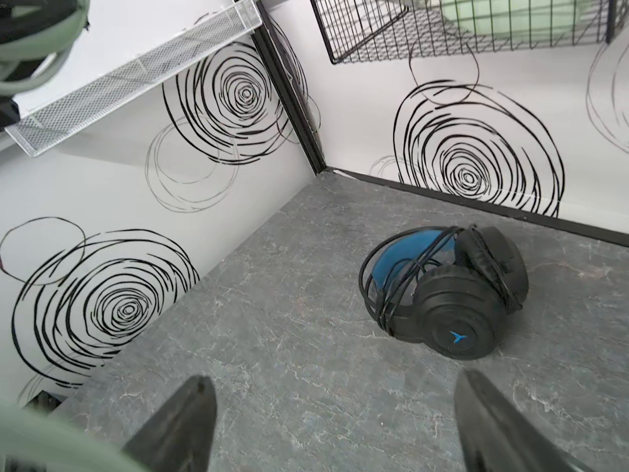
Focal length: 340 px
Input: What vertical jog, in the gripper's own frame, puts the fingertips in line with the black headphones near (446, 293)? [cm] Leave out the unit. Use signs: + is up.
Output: -15.7
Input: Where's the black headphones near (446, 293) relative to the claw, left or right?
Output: right
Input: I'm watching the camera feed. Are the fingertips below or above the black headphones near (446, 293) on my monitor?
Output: below
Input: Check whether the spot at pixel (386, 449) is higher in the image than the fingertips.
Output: no
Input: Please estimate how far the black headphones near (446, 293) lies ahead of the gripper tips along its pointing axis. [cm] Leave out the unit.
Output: 21.1
